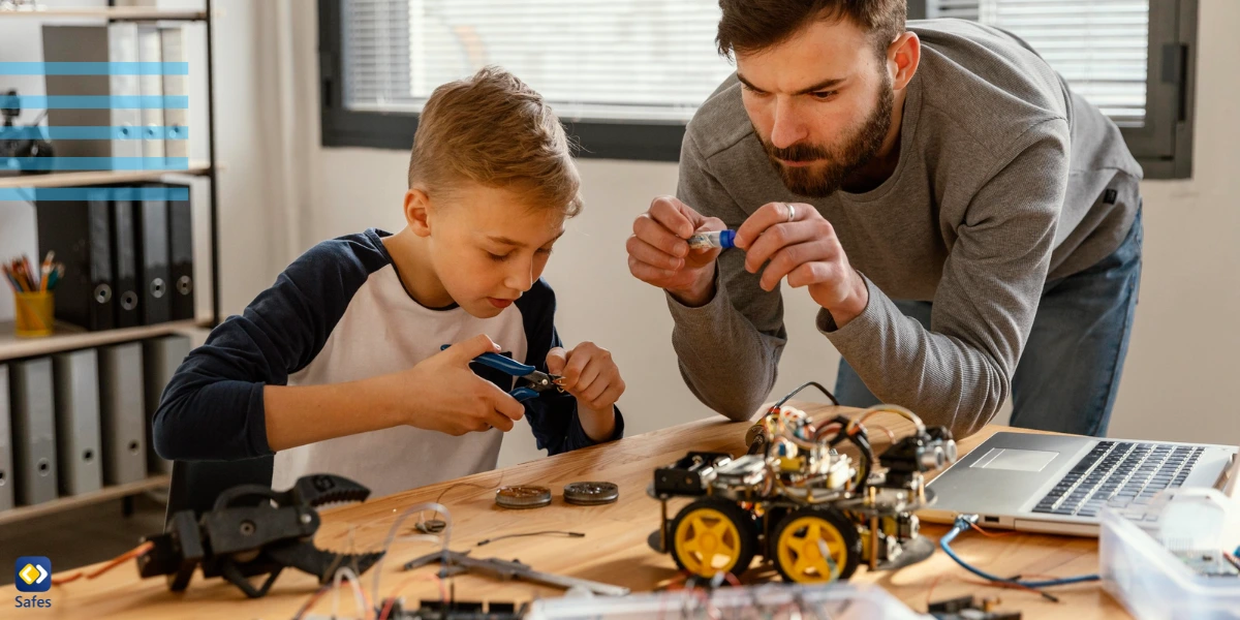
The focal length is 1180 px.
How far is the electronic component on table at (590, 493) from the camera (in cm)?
116.6
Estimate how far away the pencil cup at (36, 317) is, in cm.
282.8
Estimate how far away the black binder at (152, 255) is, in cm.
292.8
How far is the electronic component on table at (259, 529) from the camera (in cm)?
89.9
